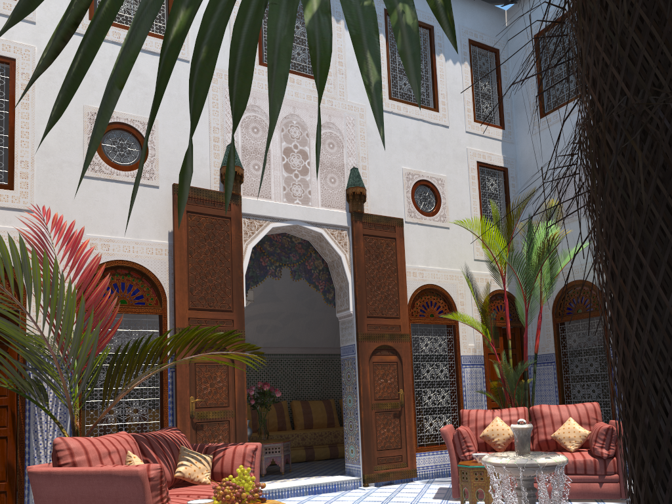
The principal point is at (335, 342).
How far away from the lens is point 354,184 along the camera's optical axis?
210 inches

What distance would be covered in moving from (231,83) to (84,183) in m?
3.29

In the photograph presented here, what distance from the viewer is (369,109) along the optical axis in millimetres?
5621

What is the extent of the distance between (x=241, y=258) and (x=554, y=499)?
3.07 m

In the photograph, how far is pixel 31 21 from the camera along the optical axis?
13.8 ft

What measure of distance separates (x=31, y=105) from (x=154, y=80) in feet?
3.16

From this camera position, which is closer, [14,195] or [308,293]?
[14,195]

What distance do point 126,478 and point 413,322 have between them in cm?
362

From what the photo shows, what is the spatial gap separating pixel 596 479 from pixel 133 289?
145 inches

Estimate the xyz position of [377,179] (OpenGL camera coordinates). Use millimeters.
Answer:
(398, 1586, -5581)

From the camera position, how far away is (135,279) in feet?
14.4

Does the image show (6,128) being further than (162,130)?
Yes

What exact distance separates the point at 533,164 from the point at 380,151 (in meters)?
1.91

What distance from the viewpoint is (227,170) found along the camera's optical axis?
4.85ft

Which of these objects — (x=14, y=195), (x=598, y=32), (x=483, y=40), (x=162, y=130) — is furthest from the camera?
(x=483, y=40)

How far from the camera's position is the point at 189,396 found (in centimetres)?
438

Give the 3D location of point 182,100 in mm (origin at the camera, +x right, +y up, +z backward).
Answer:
(-1257, 1983, -4696)

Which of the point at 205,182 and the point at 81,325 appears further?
the point at 205,182

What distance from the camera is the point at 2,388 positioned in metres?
3.93

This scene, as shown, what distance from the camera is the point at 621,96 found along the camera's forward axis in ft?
1.62

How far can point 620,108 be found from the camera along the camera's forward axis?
486mm

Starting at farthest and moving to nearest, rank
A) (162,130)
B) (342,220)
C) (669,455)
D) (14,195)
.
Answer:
(342,220) > (162,130) > (14,195) > (669,455)

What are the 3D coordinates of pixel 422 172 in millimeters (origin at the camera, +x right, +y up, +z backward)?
(888, 1735, -5869)
